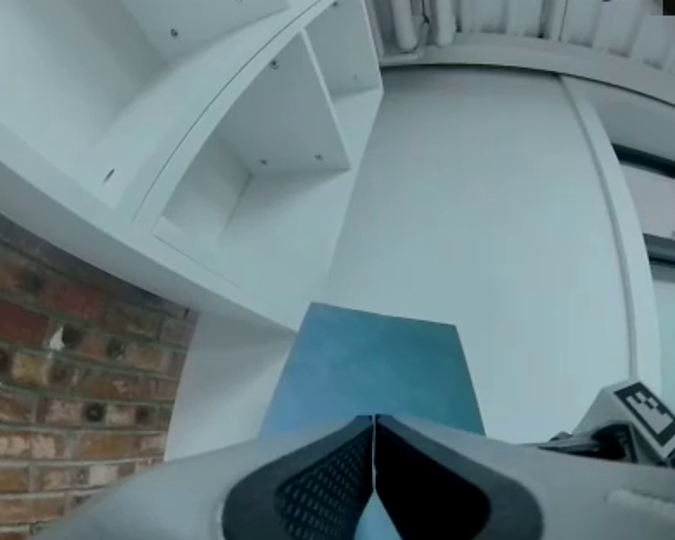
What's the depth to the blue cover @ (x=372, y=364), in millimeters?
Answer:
approximately 186 millimeters
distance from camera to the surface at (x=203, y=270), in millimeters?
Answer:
approximately 215 millimeters
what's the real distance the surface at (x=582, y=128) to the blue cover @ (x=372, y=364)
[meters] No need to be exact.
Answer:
approximately 1.34 meters
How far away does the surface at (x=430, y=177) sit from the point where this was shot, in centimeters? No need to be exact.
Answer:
approximately 85 centimeters
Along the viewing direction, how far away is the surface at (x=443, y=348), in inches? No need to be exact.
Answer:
approximately 8 inches
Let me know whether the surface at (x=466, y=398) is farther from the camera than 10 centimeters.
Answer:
yep
